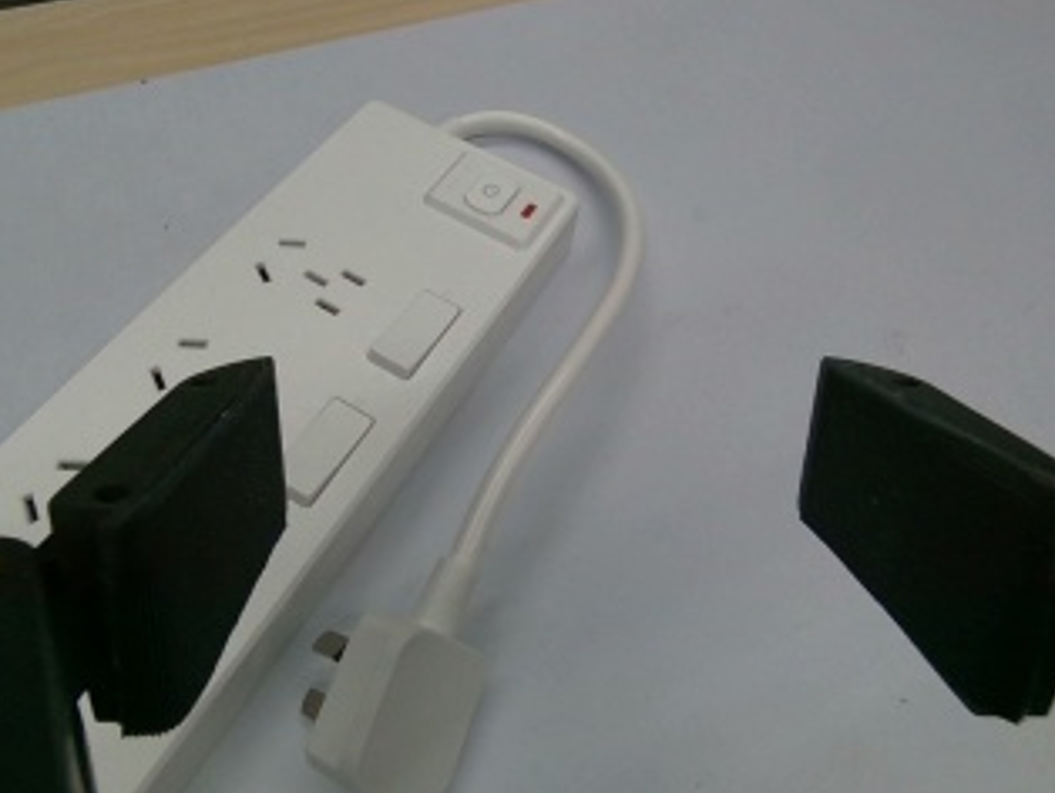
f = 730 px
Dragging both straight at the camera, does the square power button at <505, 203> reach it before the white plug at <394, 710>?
no
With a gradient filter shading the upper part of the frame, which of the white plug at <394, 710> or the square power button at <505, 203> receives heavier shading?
the square power button
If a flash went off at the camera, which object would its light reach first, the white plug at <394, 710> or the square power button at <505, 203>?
the white plug
